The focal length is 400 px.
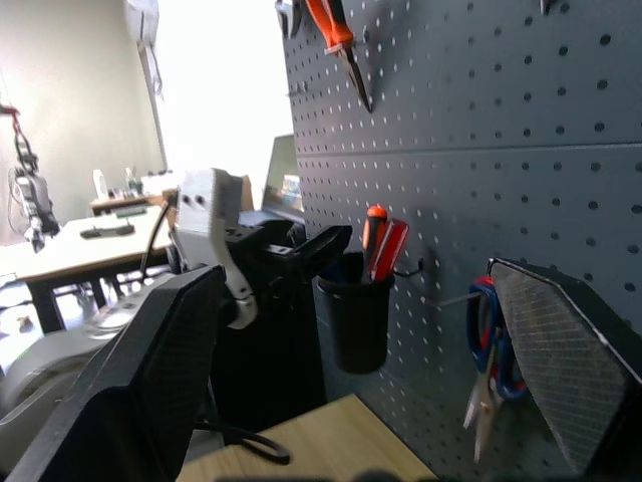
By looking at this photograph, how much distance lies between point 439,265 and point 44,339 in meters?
0.330

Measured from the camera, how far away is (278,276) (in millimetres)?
319

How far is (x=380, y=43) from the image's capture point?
39.8cm

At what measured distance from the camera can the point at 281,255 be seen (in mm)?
311

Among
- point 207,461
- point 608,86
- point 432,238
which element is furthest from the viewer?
point 207,461

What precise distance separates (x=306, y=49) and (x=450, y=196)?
0.336 meters

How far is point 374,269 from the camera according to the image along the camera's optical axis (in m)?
0.390

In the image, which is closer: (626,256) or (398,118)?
(626,256)

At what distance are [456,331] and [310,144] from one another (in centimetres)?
36.1

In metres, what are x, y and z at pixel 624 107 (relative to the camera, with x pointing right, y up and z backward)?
(0.172, 0.075, -0.218)

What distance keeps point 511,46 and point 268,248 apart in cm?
22.9

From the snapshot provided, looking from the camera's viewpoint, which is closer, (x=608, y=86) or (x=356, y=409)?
(x=608, y=86)

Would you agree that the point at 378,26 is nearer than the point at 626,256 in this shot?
No

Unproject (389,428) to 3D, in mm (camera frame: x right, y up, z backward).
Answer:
(104, -267, -564)

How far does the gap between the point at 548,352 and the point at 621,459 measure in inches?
0.83

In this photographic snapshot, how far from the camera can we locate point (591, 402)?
0.224ft

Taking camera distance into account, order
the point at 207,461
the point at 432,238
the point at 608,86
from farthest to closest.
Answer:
the point at 207,461
the point at 432,238
the point at 608,86

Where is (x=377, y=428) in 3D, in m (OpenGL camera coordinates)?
(0.089, -0.274, -0.579)

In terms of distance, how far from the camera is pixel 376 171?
1.494 ft

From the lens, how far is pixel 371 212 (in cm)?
39.7

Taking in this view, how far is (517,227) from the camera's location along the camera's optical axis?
0.977ft

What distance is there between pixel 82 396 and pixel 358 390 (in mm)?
629

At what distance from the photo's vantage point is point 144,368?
0.211ft
